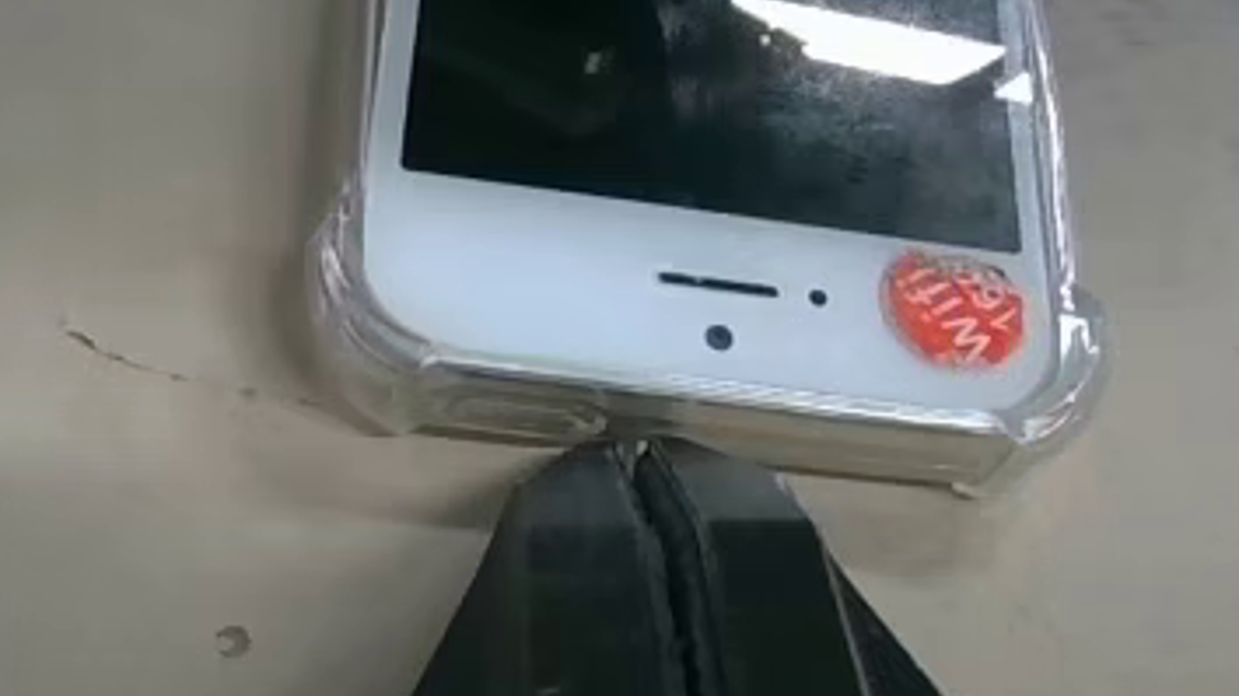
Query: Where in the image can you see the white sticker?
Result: not in view
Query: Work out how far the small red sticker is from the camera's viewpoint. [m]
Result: 0.107
